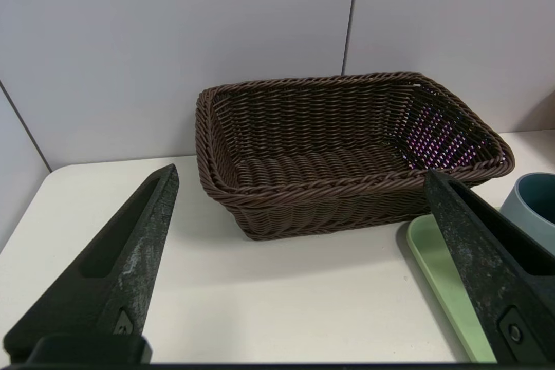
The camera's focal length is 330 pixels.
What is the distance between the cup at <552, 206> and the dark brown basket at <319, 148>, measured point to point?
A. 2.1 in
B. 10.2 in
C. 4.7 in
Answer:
B.
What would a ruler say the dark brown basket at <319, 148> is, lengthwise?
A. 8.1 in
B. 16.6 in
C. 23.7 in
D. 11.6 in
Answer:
D.
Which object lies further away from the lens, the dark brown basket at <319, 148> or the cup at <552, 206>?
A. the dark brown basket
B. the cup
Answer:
A.
